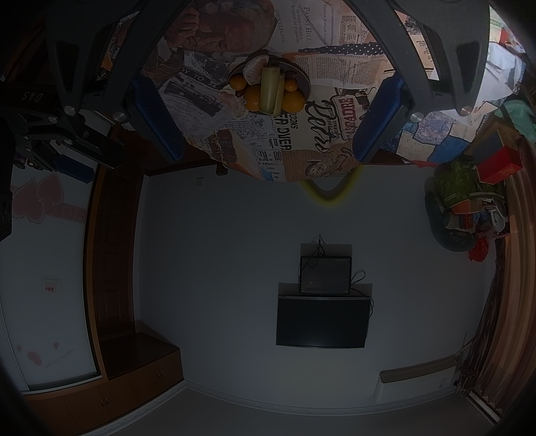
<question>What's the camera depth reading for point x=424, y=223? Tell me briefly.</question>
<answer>1.37 m, roughly.</answer>
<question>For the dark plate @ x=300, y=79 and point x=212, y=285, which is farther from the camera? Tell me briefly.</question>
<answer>The farther one is point x=212, y=285.</answer>
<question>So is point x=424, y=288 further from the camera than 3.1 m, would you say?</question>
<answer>Nope</answer>
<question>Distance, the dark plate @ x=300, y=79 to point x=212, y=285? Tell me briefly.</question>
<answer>Approximately 1.78 m.</answer>
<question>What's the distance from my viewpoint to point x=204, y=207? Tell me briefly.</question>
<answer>It's about 1.96 m away.</answer>
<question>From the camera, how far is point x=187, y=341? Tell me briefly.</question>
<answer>Looks like 1.76 m.</answer>
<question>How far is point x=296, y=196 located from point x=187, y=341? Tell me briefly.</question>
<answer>They're about 1.82 m apart.</answer>
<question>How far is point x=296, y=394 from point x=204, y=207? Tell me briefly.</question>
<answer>2.03 m</answer>
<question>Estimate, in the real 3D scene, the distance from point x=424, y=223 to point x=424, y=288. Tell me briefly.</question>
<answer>0.55 m or so.</answer>
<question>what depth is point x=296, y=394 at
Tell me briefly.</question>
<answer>The camera is 1.38 m from point x=296, y=394.</answer>
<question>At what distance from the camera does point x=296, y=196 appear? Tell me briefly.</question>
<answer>Somewhere near 1.72 m.</answer>
